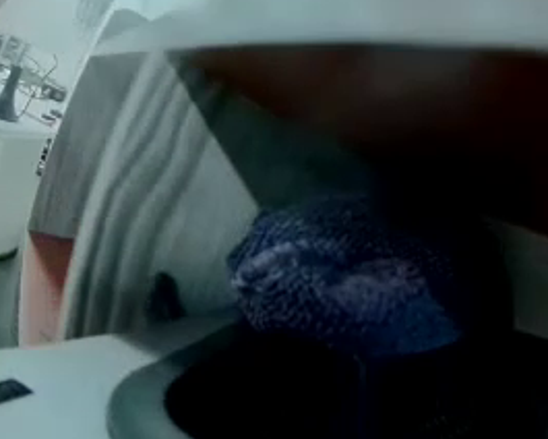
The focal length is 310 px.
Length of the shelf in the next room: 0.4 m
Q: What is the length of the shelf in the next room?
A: 0.4 m
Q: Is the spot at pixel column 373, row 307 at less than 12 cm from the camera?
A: Yes
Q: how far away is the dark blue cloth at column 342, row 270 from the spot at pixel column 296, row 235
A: About 1.6 cm
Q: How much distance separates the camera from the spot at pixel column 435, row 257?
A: About 8.2 cm
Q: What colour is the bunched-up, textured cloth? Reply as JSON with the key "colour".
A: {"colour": "dark blue"}
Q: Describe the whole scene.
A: The view is dim and tilted, with a bunched-up, textured cloth near a rounded dark opening in the lower part. Pale surfaces and a light striped area lie to the left, and a dark reddish-brown area fills the upper right. Cables and some equipment are faintly visible at the upper left.
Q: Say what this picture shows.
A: A dim close-up shows a bunched-up, textured cloth near a dark opening, with pale surfaces around it.
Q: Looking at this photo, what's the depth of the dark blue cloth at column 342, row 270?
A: About 8.1 cm
